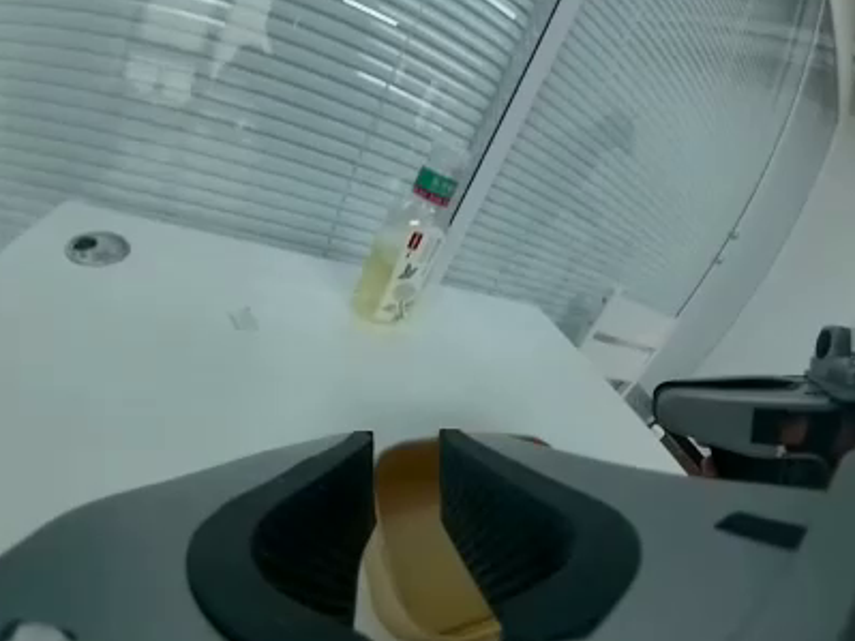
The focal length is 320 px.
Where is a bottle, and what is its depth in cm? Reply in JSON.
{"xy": [399, 264], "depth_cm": 31.8}
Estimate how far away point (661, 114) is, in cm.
50.2
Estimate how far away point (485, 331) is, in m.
0.455
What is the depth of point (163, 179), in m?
0.333
